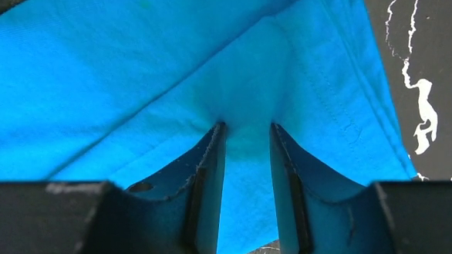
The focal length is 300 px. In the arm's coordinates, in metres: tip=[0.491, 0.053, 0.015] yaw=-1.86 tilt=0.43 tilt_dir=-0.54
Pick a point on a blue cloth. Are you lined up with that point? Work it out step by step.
Blue cloth: pixel (228, 18)
Going straight down, the gripper lands at: (246, 130)
Gap right in the picture ≈ -0.006 m
Gap up in the picture ≈ 0.056 m
Picture right, in the arm's axes = (cos(yaw), sin(yaw)) = (cos(-1.86), sin(-1.86)) = (-0.285, -0.958)
Picture up, in the arm's axes = (-sin(yaw), cos(yaw)) = (0.958, -0.285)
Move = gap right · picture right + gap up · picture up = -0.006 · (-0.285, -0.958) + 0.056 · (0.958, -0.285) = (0.055, -0.010) m
Target = tip + move = (0.491, 0.053) + (0.055, -0.010) = (0.546, 0.043) m
Distance to move = √(0.055² + (-0.010)²) = 0.056 m
Lined up (within 0.02 m)? 0.056 ≥ 0.02, so no
